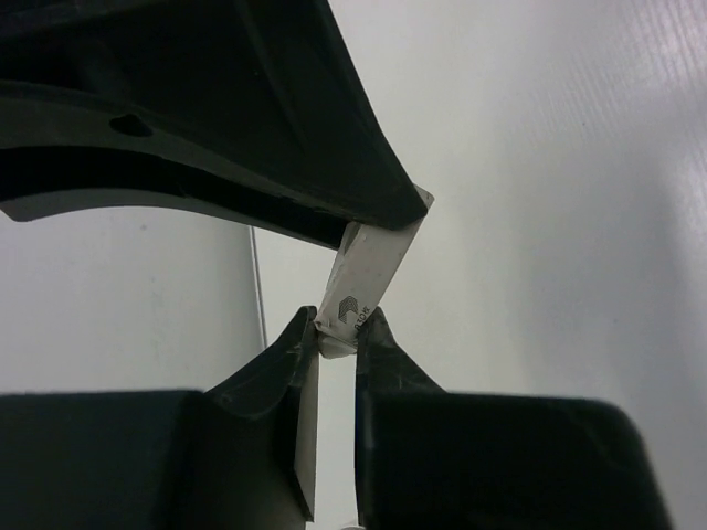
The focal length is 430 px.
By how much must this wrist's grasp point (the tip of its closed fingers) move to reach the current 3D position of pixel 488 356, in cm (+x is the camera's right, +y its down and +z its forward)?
(10.7, 4.9, 18.0)

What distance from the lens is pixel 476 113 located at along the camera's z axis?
34.1 cm

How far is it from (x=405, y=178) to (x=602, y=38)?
9.12 inches

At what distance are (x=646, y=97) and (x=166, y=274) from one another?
1.876ft

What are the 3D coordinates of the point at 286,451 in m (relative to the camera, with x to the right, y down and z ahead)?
(-0.012, 0.031, 0.074)

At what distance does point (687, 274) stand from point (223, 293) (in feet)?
1.834

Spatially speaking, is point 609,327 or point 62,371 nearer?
point 609,327

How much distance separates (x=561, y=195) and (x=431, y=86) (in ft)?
0.525

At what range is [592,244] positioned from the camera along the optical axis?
27.3 cm

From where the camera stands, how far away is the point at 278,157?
11.4 cm

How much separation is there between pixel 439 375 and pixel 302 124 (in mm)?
292

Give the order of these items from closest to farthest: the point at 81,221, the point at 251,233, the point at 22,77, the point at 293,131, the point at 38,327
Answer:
the point at 22,77 → the point at 293,131 → the point at 38,327 → the point at 81,221 → the point at 251,233

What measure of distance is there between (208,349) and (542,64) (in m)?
0.525

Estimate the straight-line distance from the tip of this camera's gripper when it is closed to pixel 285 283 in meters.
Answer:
0.419

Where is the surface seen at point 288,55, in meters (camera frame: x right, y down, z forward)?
(-0.018, -0.058, 0.116)

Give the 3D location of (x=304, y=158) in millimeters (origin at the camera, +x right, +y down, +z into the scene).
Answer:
(-14, -31, 118)

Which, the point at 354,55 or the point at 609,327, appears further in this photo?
the point at 354,55

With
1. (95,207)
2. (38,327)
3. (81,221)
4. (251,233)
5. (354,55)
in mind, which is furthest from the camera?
(251,233)

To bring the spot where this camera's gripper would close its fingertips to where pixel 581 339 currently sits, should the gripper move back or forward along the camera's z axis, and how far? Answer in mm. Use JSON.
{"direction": "forward", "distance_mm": 127}

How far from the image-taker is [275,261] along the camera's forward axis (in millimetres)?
578

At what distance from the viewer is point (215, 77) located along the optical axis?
4.25 inches

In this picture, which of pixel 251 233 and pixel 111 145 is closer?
pixel 111 145

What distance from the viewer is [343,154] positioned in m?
0.123

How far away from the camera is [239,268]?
66.8 centimetres

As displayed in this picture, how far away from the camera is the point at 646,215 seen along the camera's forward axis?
0.250m

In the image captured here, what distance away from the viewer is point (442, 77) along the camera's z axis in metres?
0.368

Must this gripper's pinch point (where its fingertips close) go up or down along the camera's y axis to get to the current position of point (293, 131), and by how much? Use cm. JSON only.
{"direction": "up", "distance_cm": 5.4}
